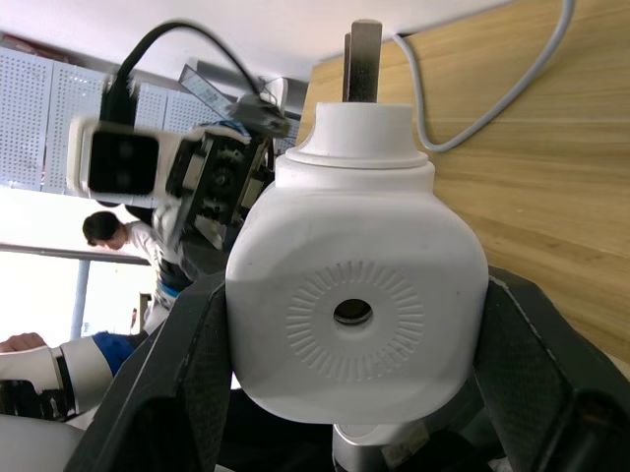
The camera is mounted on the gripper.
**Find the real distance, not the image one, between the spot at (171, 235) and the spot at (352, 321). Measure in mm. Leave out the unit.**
172

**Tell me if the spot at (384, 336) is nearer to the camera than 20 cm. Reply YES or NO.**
YES

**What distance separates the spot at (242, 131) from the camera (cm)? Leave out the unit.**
22.9

